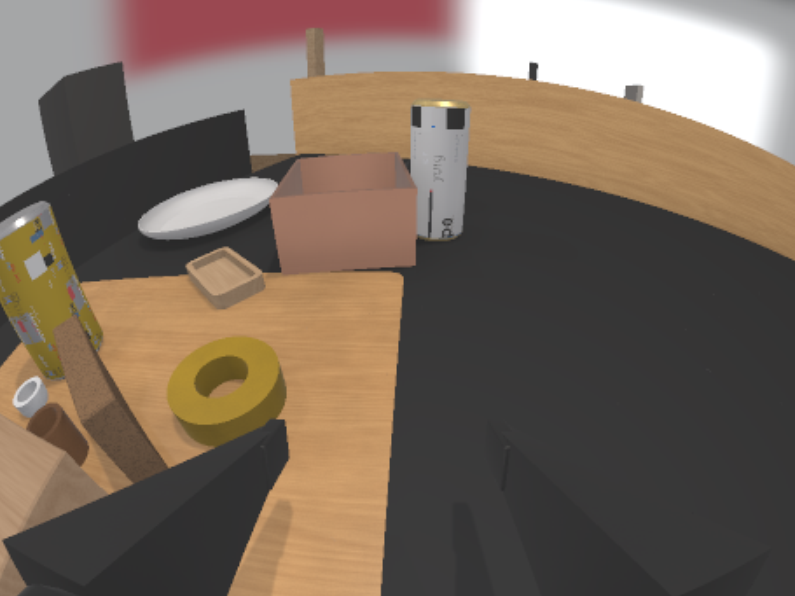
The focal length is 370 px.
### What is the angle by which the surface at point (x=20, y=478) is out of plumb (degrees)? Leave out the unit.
90

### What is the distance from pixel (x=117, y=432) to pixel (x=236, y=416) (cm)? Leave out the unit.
5.8

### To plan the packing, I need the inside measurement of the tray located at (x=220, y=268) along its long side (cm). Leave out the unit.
7.5

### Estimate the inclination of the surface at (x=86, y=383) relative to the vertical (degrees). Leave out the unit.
90

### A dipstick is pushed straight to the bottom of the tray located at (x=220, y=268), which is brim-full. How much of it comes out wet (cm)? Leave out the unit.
0.8

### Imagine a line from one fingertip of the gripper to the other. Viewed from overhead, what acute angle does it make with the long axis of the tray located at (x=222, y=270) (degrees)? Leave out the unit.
45

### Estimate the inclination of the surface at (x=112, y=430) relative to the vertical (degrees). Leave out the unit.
0

